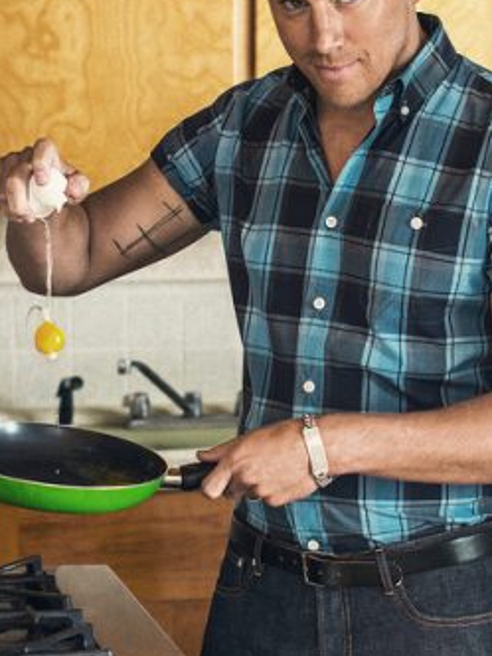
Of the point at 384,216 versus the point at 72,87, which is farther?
the point at 72,87

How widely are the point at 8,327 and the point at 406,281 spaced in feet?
5.80

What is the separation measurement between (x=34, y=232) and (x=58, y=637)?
2.36ft

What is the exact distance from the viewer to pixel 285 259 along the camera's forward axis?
2.30m

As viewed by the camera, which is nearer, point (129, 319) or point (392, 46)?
point (392, 46)

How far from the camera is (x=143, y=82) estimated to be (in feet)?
11.4

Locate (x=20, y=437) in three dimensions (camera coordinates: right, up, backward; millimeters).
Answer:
(-267, -130, -2183)

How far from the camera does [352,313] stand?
223 cm

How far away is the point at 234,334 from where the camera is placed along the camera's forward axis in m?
3.91

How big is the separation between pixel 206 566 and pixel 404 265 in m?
1.27

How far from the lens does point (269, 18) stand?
3476 mm

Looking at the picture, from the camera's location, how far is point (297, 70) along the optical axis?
2.36m

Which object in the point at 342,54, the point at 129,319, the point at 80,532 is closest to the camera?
the point at 342,54

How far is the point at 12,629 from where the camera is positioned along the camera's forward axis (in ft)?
6.43

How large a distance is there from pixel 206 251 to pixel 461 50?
2.35 ft

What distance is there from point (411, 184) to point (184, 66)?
134cm

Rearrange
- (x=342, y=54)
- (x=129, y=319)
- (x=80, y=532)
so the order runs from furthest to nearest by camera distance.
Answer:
(x=129, y=319) → (x=80, y=532) → (x=342, y=54)

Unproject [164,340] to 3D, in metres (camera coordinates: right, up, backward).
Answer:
(-0.17, -0.03, -3.90)

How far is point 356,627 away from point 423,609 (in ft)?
0.27

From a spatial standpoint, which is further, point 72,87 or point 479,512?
point 72,87

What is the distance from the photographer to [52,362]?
384 centimetres

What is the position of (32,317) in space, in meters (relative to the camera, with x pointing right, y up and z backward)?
(-0.44, 0.02, -3.83)

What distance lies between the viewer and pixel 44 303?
386cm
